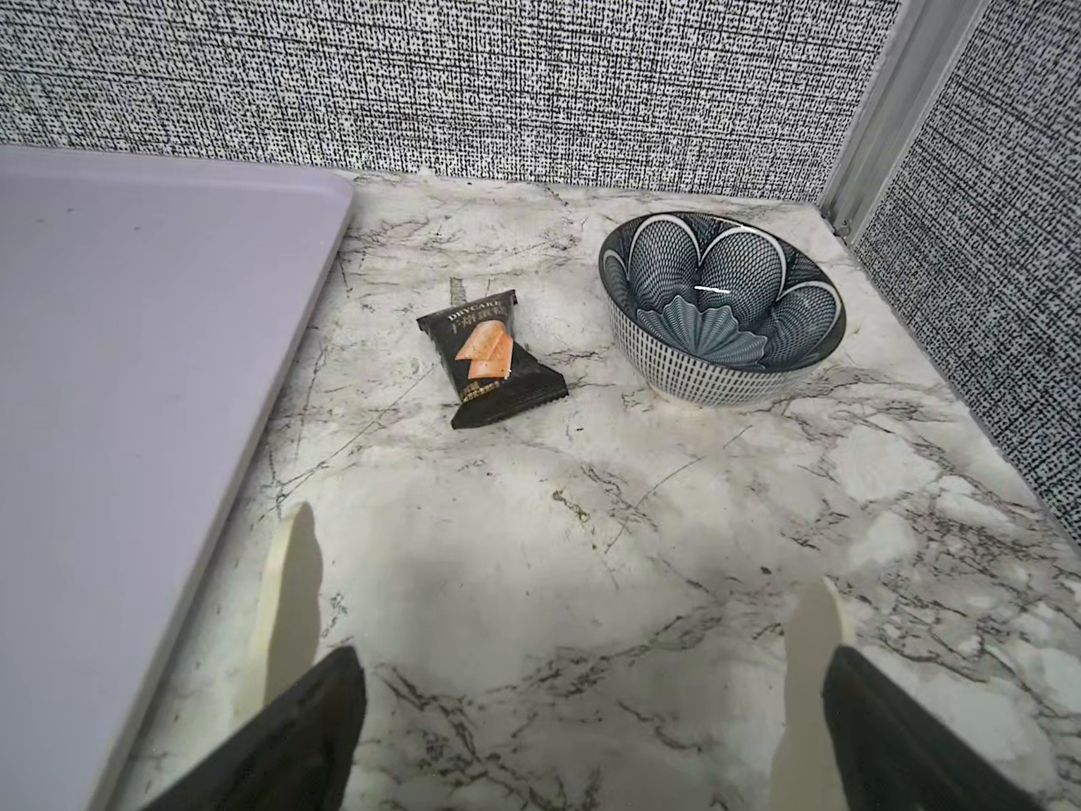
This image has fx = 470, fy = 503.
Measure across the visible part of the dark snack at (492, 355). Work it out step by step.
Real size ≈ 6.0 cm
Edge pixels: (474, 301), (512, 415)
Apparent size = √((512 - 474)² + (415 - 301)²) = 120 px
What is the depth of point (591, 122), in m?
0.396
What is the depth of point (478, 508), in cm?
19.6
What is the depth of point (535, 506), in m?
0.199
